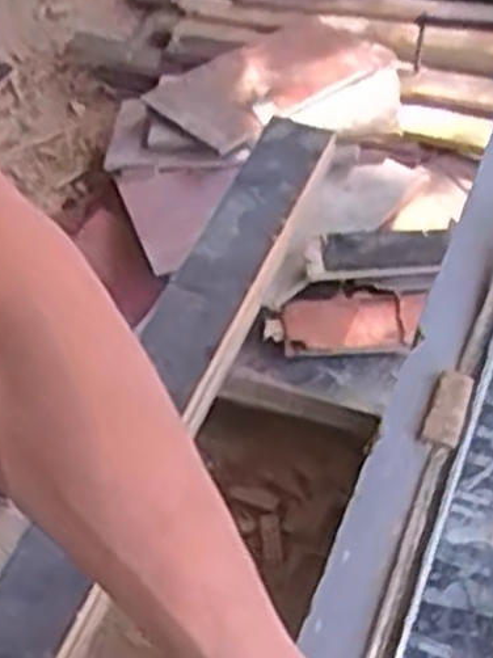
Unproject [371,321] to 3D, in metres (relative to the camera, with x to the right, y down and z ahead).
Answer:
(0.208, -0.011, 1.733)

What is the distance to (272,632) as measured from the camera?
0.496 meters

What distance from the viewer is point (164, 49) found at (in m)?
2.430

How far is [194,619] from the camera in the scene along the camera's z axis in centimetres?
44.9

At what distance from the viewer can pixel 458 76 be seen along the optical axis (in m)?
2.160

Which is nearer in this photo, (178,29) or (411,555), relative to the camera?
(411,555)

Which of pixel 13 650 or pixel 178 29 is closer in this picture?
pixel 13 650

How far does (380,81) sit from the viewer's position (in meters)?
2.147

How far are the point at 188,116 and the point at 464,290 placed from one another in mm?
1501

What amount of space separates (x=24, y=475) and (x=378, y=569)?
27.9cm

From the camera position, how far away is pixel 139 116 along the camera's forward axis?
2308 millimetres

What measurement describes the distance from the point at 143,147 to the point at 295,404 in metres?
1.511

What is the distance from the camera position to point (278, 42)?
2315mm

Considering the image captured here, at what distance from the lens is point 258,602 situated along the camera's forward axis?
19.32 inches

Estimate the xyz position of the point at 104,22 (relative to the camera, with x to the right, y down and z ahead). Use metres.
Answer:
(-0.313, -0.677, 2.529)

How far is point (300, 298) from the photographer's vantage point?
1.813 m

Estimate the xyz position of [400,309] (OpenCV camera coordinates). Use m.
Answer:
(0.257, -0.031, 1.741)

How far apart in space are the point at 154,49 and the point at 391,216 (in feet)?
2.640

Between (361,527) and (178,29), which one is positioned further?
(178,29)

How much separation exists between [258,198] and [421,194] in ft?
3.464

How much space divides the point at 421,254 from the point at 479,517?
3.819ft
